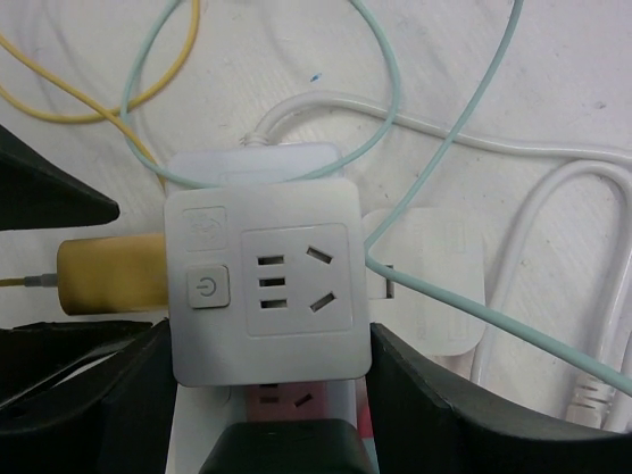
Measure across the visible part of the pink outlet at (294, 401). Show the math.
Real size ≈ 3.4 cm
Endpoints: (246, 403), (327, 400)
Size in the image = sqrt((327 - 246)^2 + (403 - 400)^2) = 81 px
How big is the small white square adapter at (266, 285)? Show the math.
Real size ≈ 5.9 cm
Endpoints: (260, 184), (273, 383)
Size in the image = sqrt((273 - 260)^2 + (383 - 184)^2) = 199 px
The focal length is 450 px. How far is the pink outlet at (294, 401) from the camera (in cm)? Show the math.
Depth = focal length * real size / size in the image = 450 * 3.4 / 81 = 18.9 cm
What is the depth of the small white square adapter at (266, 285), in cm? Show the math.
Depth = focal length * real size / size in the image = 450 * 5.9 / 199 = 13.3 cm
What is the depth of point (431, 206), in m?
0.214
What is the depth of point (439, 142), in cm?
21.5
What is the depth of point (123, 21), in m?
0.232
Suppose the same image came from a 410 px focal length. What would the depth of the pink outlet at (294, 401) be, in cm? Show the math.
Depth = focal length * real size / size in the image = 410 * 3.4 / 81 = 17.2 cm
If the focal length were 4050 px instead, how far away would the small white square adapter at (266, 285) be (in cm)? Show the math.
Depth = focal length * real size / size in the image = 4050 * 5.9 / 199 = 120.1 cm
